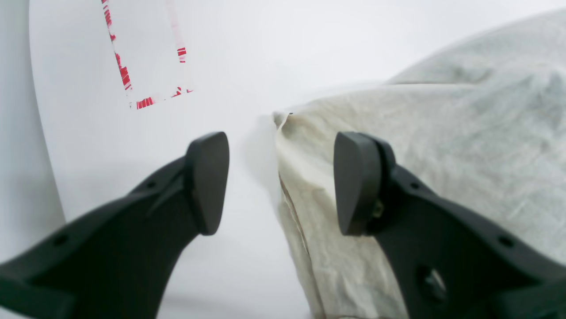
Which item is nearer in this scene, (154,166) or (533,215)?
(533,215)

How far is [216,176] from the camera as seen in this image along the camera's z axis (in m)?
0.101

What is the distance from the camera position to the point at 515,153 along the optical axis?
0.170m

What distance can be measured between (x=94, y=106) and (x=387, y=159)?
0.339 metres

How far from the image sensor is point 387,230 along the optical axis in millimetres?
85

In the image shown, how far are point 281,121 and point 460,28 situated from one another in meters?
0.151

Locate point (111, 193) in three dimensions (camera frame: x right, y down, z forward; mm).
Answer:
(-211, 38, 286)

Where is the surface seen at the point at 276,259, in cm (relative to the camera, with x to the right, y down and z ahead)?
(-1.1, 9.3, 23.1)

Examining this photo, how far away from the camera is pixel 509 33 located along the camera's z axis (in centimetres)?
16.4

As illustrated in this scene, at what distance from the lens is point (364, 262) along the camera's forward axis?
0.209 meters

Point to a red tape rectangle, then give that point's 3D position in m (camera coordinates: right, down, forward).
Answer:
[146,53], at (-0.151, -0.116, 0.255)

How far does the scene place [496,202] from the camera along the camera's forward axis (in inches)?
6.89

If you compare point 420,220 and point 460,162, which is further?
point 460,162

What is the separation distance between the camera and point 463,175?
180 mm

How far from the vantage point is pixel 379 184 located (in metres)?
0.081

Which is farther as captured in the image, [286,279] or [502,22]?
[286,279]

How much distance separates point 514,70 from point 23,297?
256mm
